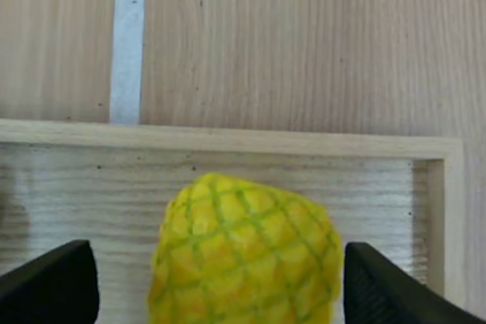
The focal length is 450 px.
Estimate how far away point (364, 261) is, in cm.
10.3
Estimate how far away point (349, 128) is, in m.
0.184
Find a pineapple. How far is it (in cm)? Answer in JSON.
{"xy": [246, 285], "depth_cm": 11.3}
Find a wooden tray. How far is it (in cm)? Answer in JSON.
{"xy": [49, 183], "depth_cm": 16.8}
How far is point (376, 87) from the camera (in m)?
0.186
